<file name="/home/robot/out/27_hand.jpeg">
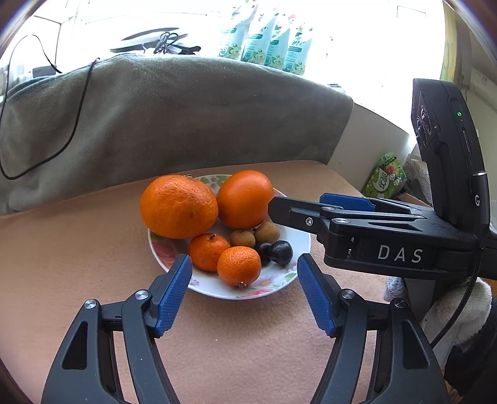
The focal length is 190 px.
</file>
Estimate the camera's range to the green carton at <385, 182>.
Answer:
58.1cm.
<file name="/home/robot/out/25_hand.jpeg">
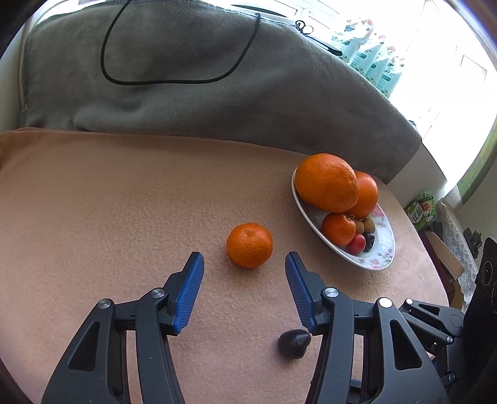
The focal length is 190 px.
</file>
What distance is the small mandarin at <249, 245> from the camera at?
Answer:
14.0cm.
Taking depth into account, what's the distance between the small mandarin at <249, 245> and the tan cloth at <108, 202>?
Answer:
13.5cm.
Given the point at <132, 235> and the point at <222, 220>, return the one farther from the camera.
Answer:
The point at <222, 220>.
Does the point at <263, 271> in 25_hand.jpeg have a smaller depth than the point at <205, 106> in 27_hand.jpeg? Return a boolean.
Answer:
True
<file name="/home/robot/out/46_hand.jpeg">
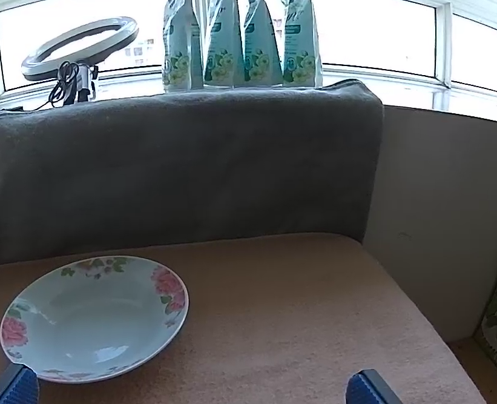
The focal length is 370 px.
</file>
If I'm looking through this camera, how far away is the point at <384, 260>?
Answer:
52.1cm.
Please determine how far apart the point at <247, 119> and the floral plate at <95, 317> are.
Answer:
25.9cm.
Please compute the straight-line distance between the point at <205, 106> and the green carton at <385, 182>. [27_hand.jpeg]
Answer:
68.8cm.
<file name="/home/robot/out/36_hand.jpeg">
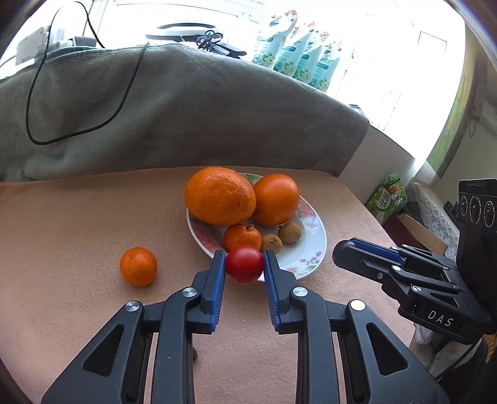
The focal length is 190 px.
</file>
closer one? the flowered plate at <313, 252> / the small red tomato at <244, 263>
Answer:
The small red tomato.
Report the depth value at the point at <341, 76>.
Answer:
104.4cm.
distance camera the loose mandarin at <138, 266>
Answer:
13.9cm.
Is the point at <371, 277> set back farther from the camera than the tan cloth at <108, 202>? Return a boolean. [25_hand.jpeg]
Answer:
True
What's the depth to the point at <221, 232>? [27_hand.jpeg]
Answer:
22.1cm.
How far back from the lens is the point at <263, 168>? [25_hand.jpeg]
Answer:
25.4cm.
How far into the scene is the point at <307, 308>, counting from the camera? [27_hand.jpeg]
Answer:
16.7cm.
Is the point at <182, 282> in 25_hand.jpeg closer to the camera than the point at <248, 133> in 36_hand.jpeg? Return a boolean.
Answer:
True
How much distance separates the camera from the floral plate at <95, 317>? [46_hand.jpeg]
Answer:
32.7cm.
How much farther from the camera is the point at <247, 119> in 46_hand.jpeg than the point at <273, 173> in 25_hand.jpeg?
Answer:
14.7cm.
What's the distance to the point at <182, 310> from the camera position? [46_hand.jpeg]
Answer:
30.3cm.
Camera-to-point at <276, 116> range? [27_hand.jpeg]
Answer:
29.2cm.
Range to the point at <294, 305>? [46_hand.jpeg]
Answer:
35.8cm.
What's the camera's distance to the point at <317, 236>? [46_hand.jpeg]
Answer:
47.2cm.
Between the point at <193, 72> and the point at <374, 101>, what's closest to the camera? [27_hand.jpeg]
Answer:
The point at <193, 72>.
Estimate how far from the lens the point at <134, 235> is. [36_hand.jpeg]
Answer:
18.8cm.
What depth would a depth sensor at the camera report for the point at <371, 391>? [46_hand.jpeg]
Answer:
8.9cm.
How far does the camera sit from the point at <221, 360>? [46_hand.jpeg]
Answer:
29.0cm.
